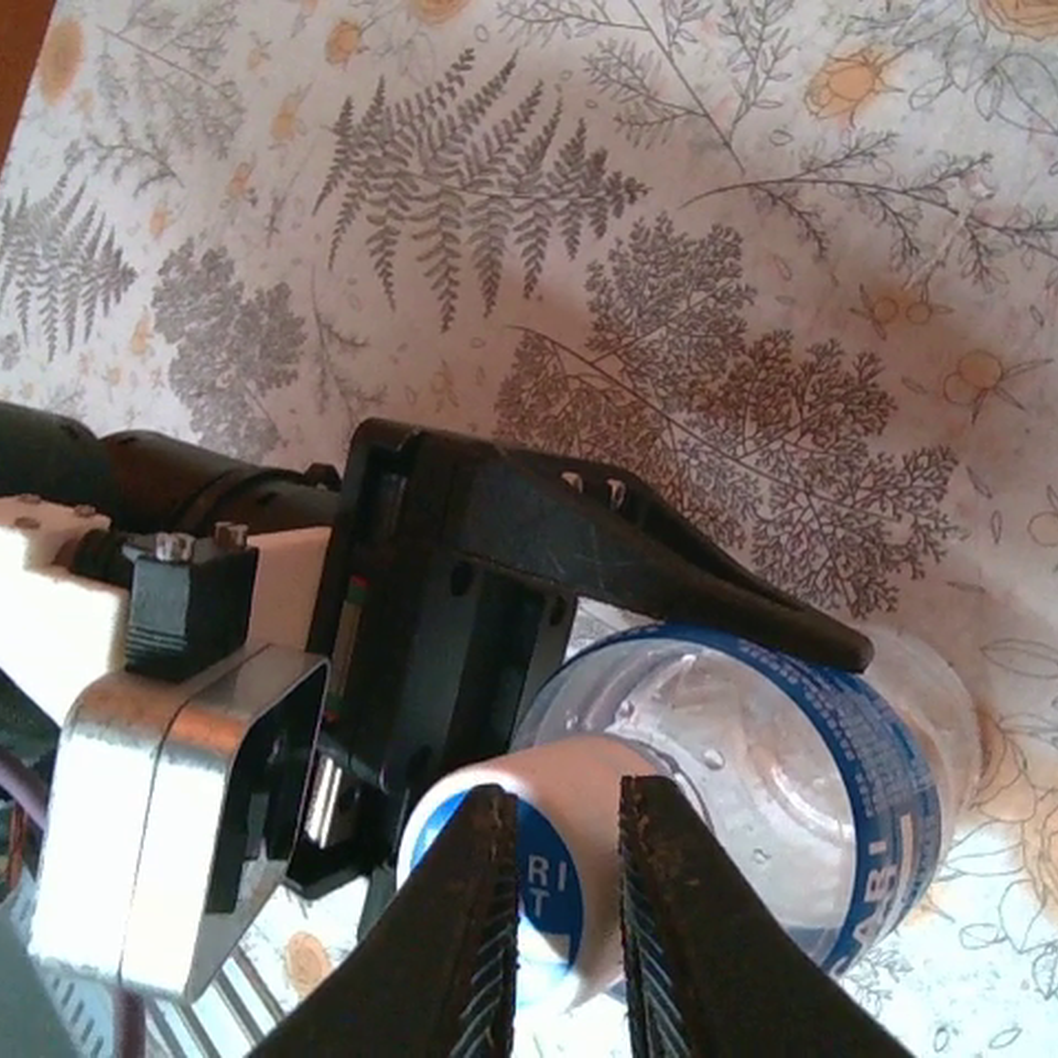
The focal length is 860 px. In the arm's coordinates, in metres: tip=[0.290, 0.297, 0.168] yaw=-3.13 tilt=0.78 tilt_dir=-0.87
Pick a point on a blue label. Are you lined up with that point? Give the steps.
Blue label: at (554, 904)
Going straight down, the gripper lands at: (572, 824)
Gap right in the image: about 0.000 m
Gap up in the image: about -0.008 m
Image right, in the arm's axes = (cos(yaw), sin(yaw)) = (cos(-3.13), sin(-3.13)) = (-1.000, -0.012)
Image up, in the arm's axes = (-sin(yaw), cos(yaw)) = (0.012, -1.000)
Move = gap right * image right + gap up * image up = 0.000 * (-1.000, -0.012) + (-0.008) * (0.012, -1.000) = (0.000, 0.008) m
Goal = tip + move = (0.290, 0.297) + (0.000, 0.008) = (0.290, 0.305) m
Length of the move = sqrt(0.000^2 + 0.008^2) = 0.008 m
Lined up (within 0.02 m)? 0.008 < 0.02, so yes
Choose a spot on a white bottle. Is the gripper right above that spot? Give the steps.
White bottle: at (827, 776)
Going straight down, the gripper lands at: (572, 824)
Gap right in the image: about 0.017 m
Gap up in the image: about 0.001 m
Image right, in the arm's axes = (cos(yaw), sin(yaw)) = (cos(-3.13), sin(-3.13)) = (-1.000, -0.012)
Image up, in the arm's axes = (-sin(yaw), cos(yaw)) = (0.012, -1.000)
Move = gap right * image right + gap up * image up = 0.017 * (-1.000, -0.012) + 0.001 * (0.012, -1.000) = (-0.017, -0.001) m
Goal = tip + move = (0.290, 0.297) + (-0.017, -0.001) = (0.273, 0.296) m
Length of the move = sqrt((-0.017)^2 + (-0.001)^2) = 0.017 m
Lined up (within 0.02 m)? 0.017 < 0.02, so yes
